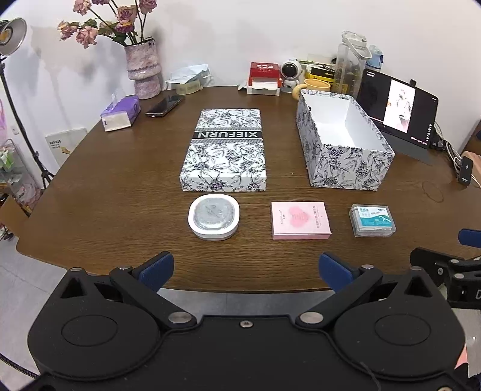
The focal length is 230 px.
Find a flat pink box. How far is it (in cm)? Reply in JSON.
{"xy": [301, 220], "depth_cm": 35.4}
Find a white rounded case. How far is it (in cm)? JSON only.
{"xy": [214, 220], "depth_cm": 33.6}
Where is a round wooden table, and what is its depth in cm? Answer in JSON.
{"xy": [105, 186], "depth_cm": 43.3}
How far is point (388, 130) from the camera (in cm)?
59.4
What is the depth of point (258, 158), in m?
0.428
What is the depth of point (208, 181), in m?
0.402
